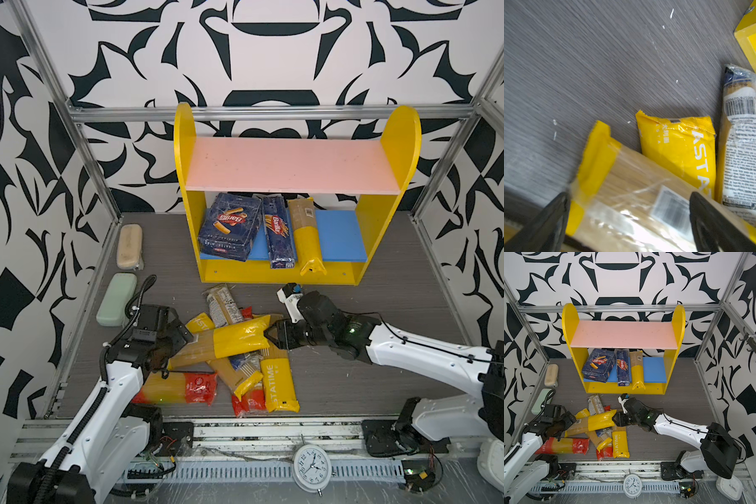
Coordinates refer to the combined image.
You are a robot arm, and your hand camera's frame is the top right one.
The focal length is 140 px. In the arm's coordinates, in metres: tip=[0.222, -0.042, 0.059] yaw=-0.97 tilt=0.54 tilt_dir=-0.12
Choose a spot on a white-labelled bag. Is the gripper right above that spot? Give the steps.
White-labelled bag: at (743, 142)
Spot straight below the gripper: (621, 194)
Error right in the picture ~ 0.142 m
Error up in the picture ~ 0.024 m
Picture right, in the arm's axes = (cos(yaw), sin(yaw)) = (cos(-0.97), sin(-0.97)) = (0.565, -0.825)
Picture up, in the arm's axes = (-sin(yaw), cos(yaw)) = (0.825, 0.565)
Move = error right * picture right + error up * picture up = 0.142 * (0.565, -0.825) + 0.024 * (0.825, 0.565) = (0.100, -0.104) m
Goal = tip + move = (0.222, -0.042) + (0.100, -0.104) = (0.322, -0.146) m
Length of the move = sqrt(0.100**2 + (-0.104)**2) = 0.144 m
Lined up (within 0.02 m)? 0.144 >= 0.02, so no
